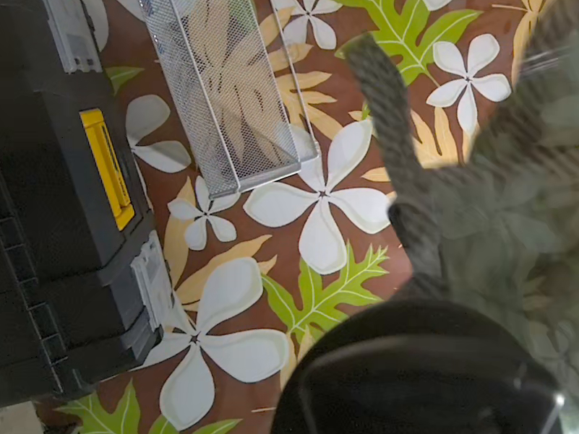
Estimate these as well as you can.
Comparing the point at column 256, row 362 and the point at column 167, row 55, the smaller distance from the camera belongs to the point at column 167, row 55.
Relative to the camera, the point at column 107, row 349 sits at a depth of 0.579 m.
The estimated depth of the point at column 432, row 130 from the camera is 0.746 m.
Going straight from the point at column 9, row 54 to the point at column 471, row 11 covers 0.587 m.
